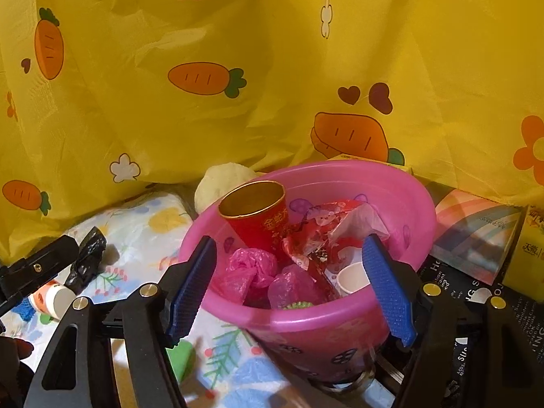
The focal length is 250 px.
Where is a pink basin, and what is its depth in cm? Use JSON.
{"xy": [310, 318], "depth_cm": 12.6}
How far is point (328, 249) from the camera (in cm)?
28.7
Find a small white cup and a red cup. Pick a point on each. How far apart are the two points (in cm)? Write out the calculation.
Small white cup: pixel (353, 275), depth ≈ 25.7 cm
Red cup: pixel (257, 216), depth ≈ 25.2 cm
Offset across the image ≈ 12.4 cm
Depth offset = 25.7 - 25.2 = 0.5 cm
Straight-line distance = √(offset across the image² + depth offset²) = √(12.4² + 0.5²) = 12.4 cm
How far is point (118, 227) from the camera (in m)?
0.409
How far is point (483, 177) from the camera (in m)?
0.253
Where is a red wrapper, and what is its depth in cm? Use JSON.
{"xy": [321, 233], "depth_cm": 29.5}
